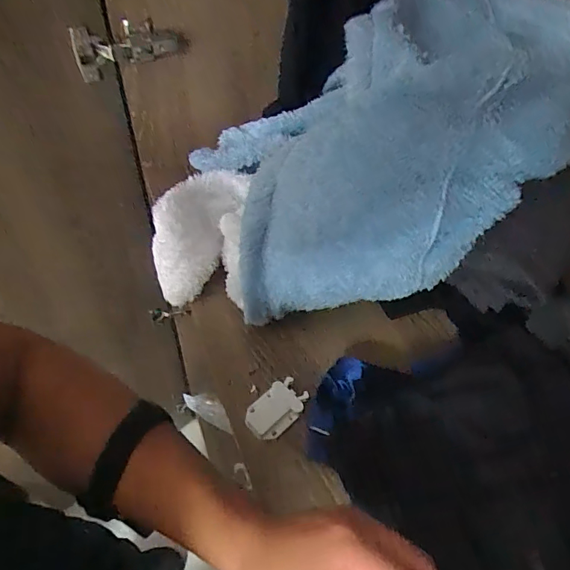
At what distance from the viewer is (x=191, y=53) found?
579 mm

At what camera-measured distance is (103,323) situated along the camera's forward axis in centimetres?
85.1

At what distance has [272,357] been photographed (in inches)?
21.19

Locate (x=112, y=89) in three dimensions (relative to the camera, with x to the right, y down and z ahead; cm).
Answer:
(-21.0, -23.9, 56.9)

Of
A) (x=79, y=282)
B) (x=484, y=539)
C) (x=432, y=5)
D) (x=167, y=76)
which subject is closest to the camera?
(x=484, y=539)

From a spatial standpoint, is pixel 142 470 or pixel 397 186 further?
pixel 397 186

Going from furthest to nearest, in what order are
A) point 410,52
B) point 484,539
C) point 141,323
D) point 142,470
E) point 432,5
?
point 141,323 > point 432,5 > point 410,52 > point 484,539 > point 142,470

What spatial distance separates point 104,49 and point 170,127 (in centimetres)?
13.8

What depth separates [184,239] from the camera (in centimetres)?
55.2

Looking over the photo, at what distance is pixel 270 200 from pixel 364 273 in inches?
4.39

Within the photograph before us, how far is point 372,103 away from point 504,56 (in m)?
0.14

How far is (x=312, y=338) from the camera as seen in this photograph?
549 millimetres

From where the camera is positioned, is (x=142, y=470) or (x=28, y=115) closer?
(x=142, y=470)

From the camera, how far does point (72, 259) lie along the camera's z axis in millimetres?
700

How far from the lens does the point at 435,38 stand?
45.1 centimetres

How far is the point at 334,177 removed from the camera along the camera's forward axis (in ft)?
1.34

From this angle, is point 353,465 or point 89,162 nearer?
point 353,465

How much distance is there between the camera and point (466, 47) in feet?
1.47

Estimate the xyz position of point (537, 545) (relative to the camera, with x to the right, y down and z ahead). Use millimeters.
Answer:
(199, 206, 367)

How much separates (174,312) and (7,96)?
1.702 feet

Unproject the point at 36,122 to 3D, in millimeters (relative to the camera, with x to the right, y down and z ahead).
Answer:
(-299, -196, 560)

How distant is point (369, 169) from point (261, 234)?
4.54 inches

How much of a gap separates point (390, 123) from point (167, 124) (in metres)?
0.35
